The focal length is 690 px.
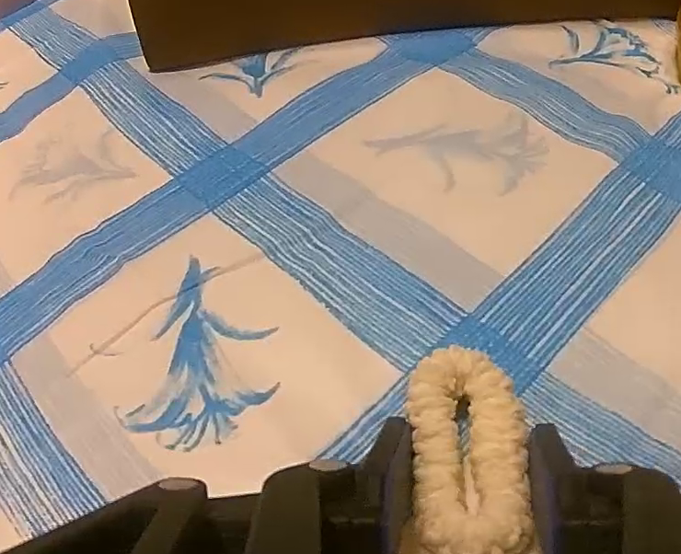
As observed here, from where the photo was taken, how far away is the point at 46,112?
284 mm

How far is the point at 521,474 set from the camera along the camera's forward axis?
0.14 meters

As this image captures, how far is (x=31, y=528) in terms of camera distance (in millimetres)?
164

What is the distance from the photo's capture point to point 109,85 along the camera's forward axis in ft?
0.95

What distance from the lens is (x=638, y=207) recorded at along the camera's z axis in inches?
8.37

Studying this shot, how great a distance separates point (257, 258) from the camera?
0.21 m

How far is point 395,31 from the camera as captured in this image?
0.29 m

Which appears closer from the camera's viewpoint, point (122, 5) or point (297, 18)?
point (297, 18)

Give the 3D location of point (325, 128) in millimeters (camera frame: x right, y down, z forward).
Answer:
(-7, -55, 253)

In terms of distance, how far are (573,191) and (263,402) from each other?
0.12m

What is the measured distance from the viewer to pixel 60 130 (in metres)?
0.27

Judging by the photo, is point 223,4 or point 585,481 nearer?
point 585,481

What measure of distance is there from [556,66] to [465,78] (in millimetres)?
40

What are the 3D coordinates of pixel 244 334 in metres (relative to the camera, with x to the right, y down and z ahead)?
(-0.028, 0.016, 0.197)

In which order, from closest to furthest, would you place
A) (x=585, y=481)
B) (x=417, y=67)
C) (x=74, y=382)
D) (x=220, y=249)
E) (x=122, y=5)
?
(x=585, y=481)
(x=74, y=382)
(x=220, y=249)
(x=417, y=67)
(x=122, y=5)

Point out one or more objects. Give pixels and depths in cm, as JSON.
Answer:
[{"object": "cream knitted scrunchie", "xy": [464, 471], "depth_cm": 14.9}, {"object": "blue-checked bedsheet", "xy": [214, 259], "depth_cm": 21.7}]

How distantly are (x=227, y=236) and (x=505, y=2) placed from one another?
6.41 inches

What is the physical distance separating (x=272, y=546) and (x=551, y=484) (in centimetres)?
5.2
